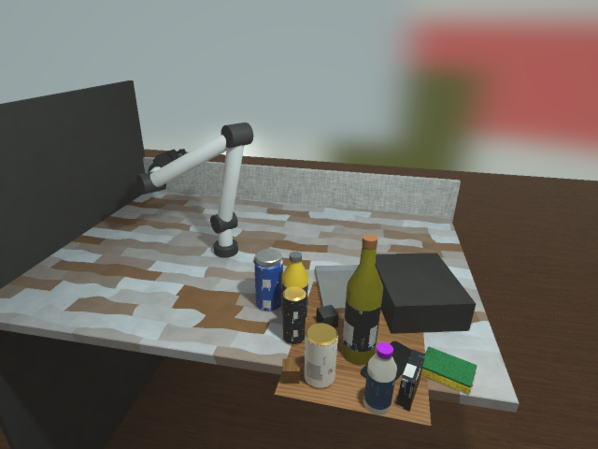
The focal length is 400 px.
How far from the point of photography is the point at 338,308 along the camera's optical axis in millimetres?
1038

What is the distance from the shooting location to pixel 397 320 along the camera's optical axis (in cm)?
96.2

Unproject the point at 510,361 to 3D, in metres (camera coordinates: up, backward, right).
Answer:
(-0.747, -2.167, 1.155)

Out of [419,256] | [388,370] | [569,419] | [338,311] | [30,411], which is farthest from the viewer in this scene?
[569,419]

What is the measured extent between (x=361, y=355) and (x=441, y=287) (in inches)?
11.68

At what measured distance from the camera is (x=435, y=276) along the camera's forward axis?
1062 mm

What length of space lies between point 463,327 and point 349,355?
0.316 metres

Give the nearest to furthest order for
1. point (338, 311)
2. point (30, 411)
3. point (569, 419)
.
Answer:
point (338, 311), point (30, 411), point (569, 419)

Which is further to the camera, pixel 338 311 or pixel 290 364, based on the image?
pixel 338 311

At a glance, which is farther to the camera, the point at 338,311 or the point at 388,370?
the point at 338,311

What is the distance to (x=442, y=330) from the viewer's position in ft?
3.238

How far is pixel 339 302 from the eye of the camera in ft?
3.562

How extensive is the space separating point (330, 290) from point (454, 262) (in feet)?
1.480

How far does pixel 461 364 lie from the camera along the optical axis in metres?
0.859

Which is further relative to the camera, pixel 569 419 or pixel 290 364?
pixel 569 419

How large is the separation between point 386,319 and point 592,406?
1.619 m

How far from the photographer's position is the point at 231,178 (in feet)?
3.754

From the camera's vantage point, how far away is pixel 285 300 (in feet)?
2.925

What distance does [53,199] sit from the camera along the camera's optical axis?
128.4cm

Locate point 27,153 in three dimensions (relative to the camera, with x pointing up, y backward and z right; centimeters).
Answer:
(20.8, -116.9, -79.9)

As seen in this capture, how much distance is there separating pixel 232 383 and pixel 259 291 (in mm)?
1182

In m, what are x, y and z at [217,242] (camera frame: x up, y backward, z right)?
(-0.060, -1.316, -0.271)
